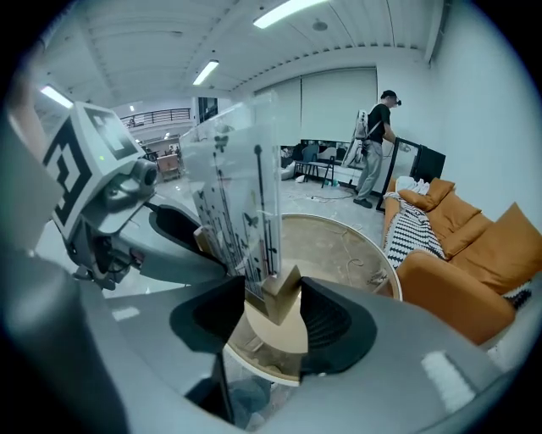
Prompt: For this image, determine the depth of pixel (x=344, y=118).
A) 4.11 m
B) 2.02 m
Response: B

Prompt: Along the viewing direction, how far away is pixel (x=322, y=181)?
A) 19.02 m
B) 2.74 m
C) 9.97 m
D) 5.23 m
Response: B

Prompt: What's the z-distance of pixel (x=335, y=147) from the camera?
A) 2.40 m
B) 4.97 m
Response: A

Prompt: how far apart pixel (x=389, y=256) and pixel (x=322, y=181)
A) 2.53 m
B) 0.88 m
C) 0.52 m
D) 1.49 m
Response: A

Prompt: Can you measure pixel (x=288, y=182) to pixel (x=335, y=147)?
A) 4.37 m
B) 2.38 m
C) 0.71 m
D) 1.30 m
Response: D

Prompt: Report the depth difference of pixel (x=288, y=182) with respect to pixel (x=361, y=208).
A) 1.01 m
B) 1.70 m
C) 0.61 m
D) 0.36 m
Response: A

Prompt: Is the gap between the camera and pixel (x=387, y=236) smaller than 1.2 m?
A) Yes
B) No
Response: A

